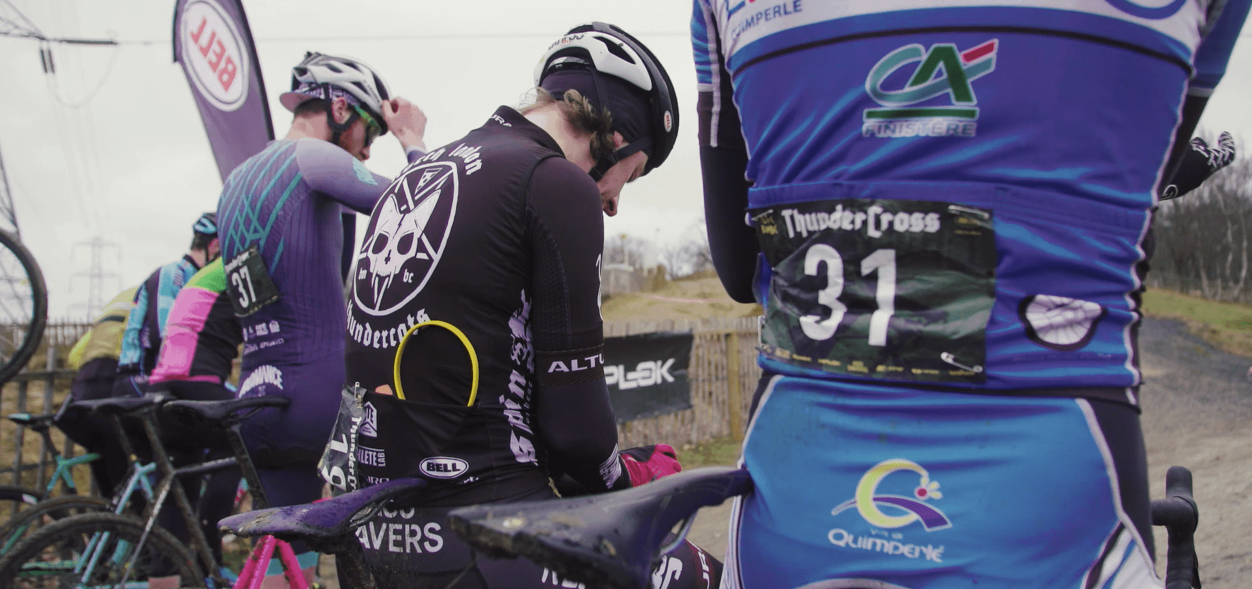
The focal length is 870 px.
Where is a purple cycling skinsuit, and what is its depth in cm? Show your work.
Position in the image: (291, 296)
Edge pixels: (286, 504), (295, 140)
Span in the image = √((295 − 286)² + (504 − 140)²) = 364 px
Physical span ≈ 72.3 cm
Distance = focal length × physical span / span in the image = 870 × 72.3 / 364 = 172.8 cm
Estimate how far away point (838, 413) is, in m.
0.755
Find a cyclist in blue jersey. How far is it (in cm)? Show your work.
Position in the image: (159, 309)
Edge pixels: (114, 395), (211, 212)
Span in the image = √((211 − 114)² + (395 − 212)²) = 207 px
Physical span ≈ 72.2 cm
Distance = focal length × physical span / span in the image = 870 × 72.2 / 207 = 303.4 cm
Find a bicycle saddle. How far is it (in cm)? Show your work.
Position in the image: (321, 512)
Edge pixels: (223, 530), (423, 485)
Span in the image = √((423 − 223)² + (530 − 485)²) = 205 px
Physical span ≈ 23.1 cm
Distance = focal length × physical span / span in the image = 870 × 23.1 / 205 = 98.0 cm
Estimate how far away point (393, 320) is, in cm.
108.6
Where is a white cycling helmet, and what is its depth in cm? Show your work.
Position in the image: (626, 68)
Edge pixels: (571, 29), (674, 143)
Span in the image = √((674 − 571)² + (143 − 29)²) = 154 px
Physical span ≈ 23.9 cm
Distance = focal length × physical span / span in the image = 870 × 23.9 / 154 = 135.0 cm
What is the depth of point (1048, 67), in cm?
70.6
